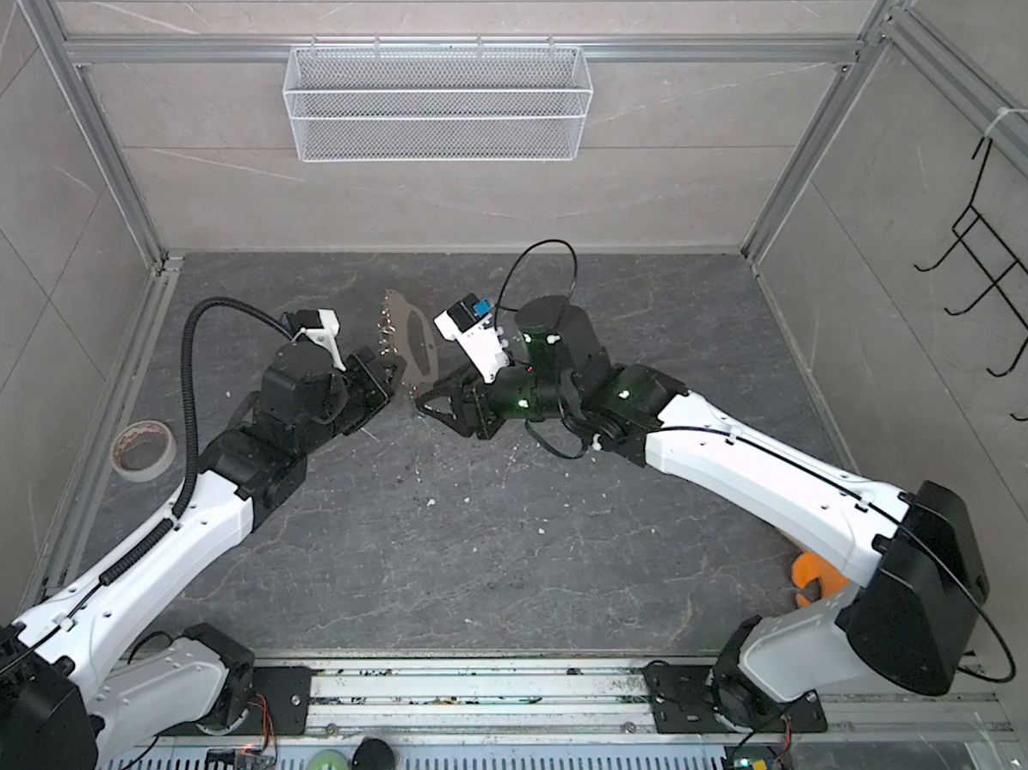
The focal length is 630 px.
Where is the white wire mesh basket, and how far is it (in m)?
(501, 110), 0.897 m
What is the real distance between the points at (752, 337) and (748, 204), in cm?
25.6
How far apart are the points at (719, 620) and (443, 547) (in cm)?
36.9
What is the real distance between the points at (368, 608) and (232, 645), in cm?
20.1
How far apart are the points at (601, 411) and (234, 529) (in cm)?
33.8
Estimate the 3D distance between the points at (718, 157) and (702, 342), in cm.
32.8
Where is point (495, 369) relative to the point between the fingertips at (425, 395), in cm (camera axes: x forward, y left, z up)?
-6.9, -7.6, 3.8
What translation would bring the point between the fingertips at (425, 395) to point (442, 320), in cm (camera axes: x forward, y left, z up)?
-6.9, -1.9, 9.1
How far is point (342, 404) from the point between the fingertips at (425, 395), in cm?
15.0
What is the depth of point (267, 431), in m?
0.60
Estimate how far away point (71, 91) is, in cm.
95.5
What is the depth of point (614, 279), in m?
1.19
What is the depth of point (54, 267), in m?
0.95
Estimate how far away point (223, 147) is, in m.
1.08
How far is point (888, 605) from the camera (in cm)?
42.4
